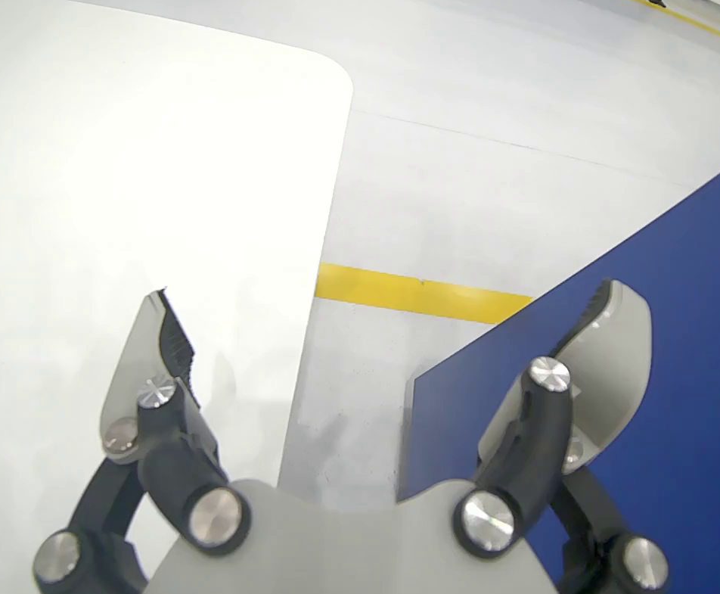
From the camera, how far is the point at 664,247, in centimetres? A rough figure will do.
23 centimetres.
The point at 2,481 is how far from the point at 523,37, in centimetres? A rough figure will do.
211 centimetres.
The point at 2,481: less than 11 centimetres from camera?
No.
